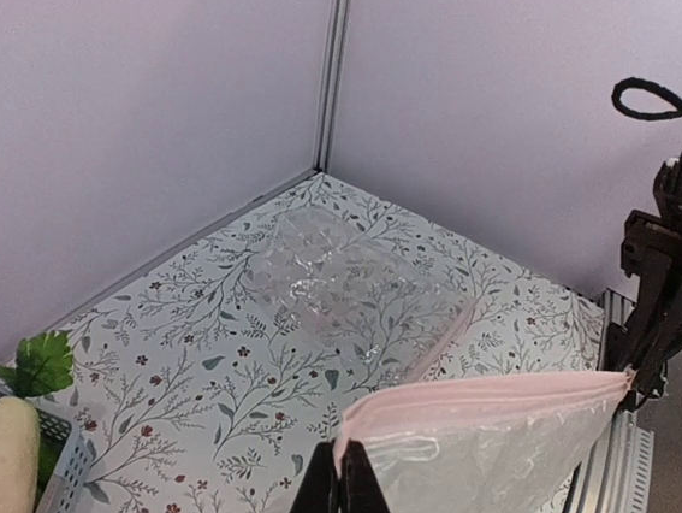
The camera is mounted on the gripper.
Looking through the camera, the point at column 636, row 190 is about 630 mm away.
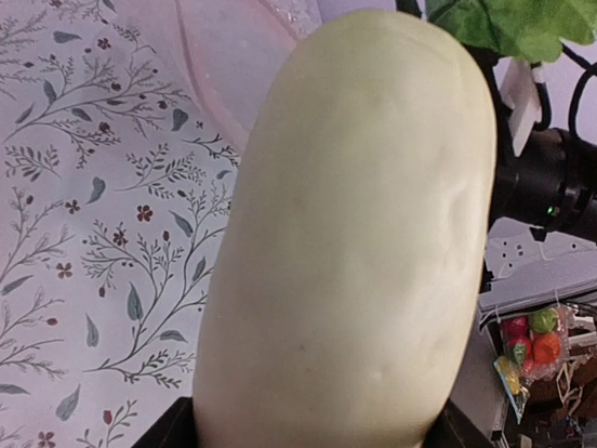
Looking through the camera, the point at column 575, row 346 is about 770 mm away.
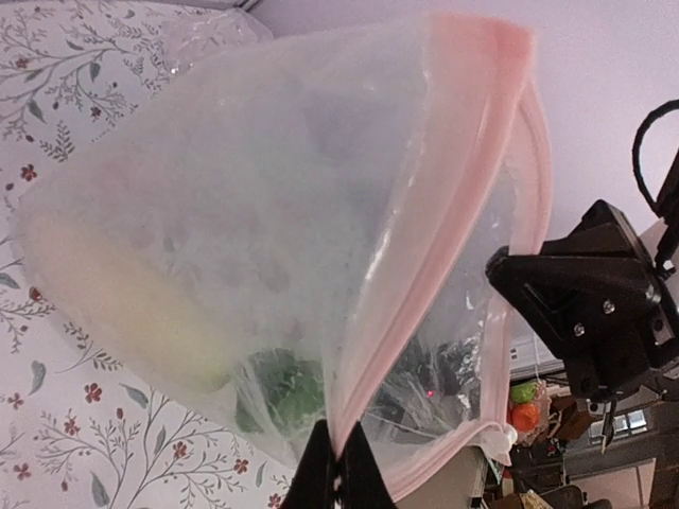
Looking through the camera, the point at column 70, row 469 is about 193 mm away.
